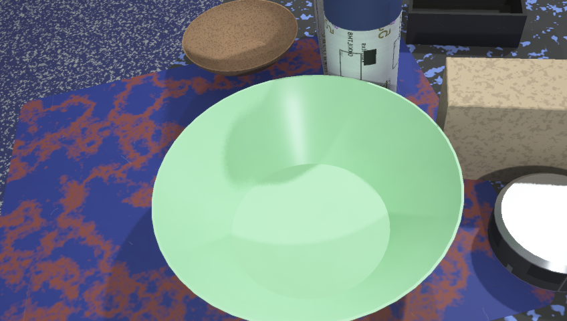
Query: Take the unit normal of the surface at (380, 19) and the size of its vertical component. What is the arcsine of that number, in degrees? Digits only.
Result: 0
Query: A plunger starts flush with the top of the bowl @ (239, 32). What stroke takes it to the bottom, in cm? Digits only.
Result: 3.2
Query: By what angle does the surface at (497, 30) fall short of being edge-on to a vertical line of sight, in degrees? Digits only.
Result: 0
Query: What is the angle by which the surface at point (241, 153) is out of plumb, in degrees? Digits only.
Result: 37
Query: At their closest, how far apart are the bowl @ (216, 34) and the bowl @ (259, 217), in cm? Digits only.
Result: 7.2
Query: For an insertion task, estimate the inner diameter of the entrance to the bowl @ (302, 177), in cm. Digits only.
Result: 21.6
